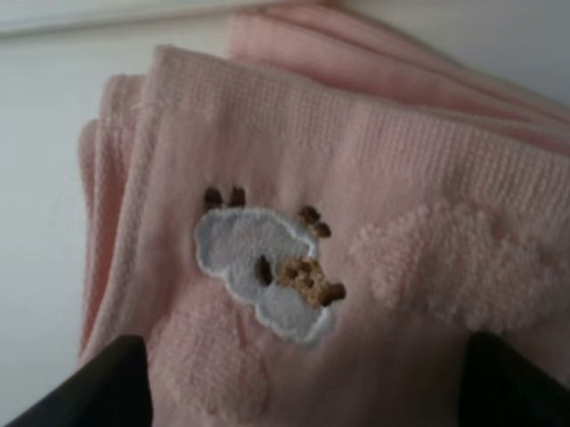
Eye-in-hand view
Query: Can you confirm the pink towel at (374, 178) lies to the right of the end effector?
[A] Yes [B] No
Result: A
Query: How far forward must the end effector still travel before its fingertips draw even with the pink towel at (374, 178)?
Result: 1.7 cm
